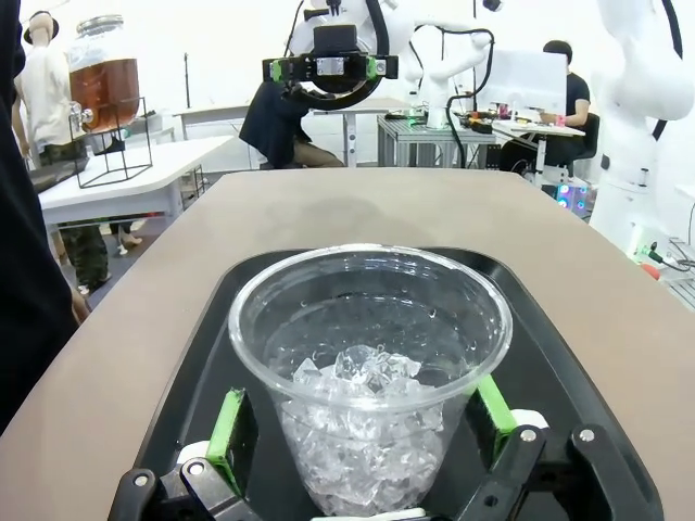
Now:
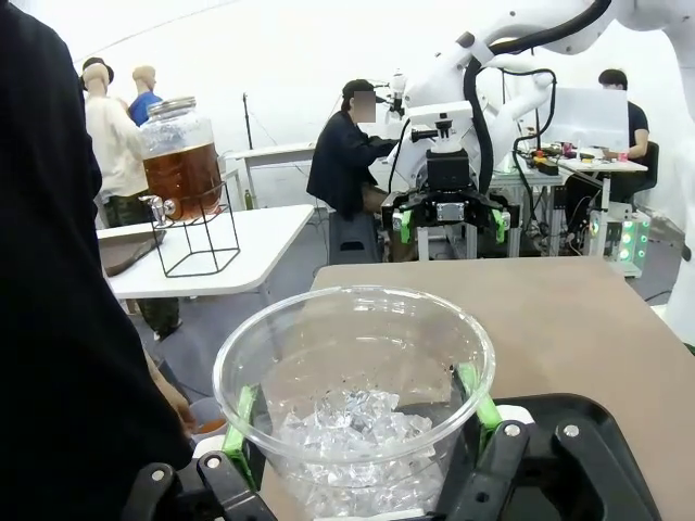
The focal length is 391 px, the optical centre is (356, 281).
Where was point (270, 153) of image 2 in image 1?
[207, 110]
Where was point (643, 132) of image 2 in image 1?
[584, 103]
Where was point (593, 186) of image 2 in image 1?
[529, 149]
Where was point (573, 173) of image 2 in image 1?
[511, 137]
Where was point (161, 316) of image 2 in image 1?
[90, 268]
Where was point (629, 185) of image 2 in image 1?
[567, 152]
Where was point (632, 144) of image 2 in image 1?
[571, 112]
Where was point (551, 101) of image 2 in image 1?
[488, 61]
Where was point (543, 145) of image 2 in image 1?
[480, 110]
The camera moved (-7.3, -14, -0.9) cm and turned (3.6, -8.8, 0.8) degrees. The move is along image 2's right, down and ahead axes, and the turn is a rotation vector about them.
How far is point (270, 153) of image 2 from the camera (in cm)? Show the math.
Match in image 1: (207, 110)
Lens distortion: too large to triangulate
Depth by eye ≈ 309.7 cm
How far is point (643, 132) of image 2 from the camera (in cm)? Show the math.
Match in image 1: (584, 103)
Lens distortion: too large to triangulate
Depth by eye ≈ 230.4 cm
